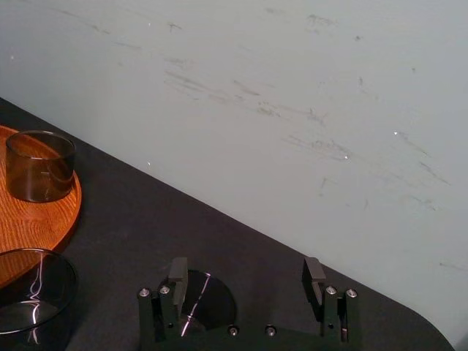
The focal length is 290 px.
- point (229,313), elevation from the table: 4.7 cm
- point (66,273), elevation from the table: 4.5 cm
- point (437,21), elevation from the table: 32.4 cm
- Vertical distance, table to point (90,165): 0.0 cm
